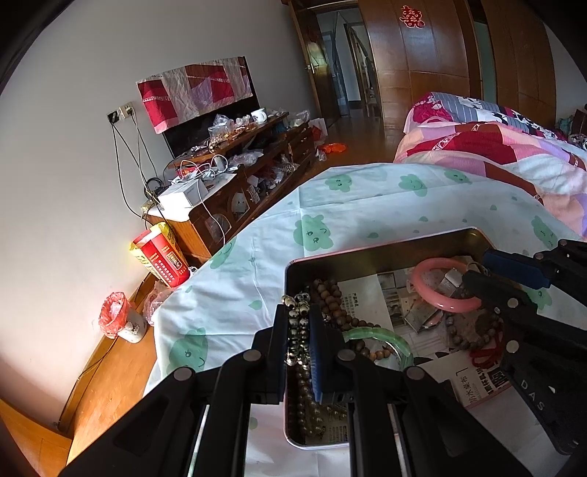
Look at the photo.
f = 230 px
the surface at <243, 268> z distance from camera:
10.3 inches.
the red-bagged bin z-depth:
31.9 inches.
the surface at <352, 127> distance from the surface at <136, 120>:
112.3 inches.
